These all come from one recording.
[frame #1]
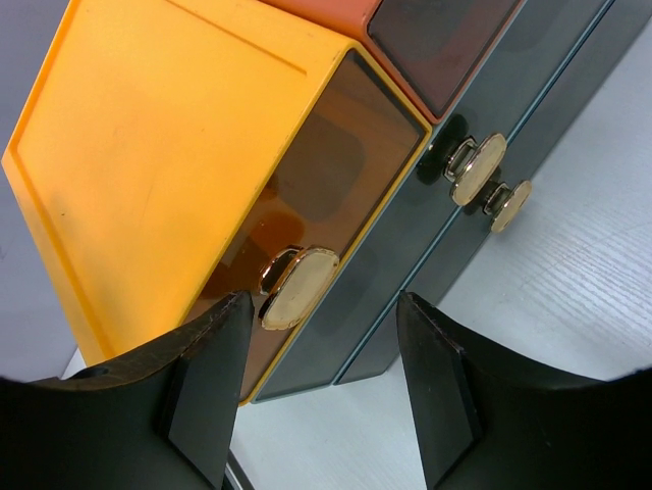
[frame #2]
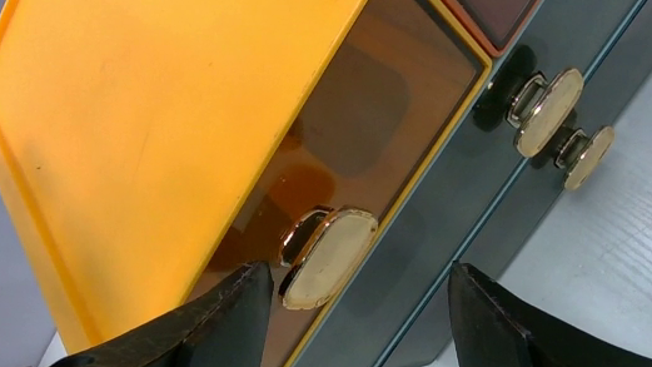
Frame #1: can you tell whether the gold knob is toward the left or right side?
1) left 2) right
2) right
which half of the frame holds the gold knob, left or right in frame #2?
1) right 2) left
1) right
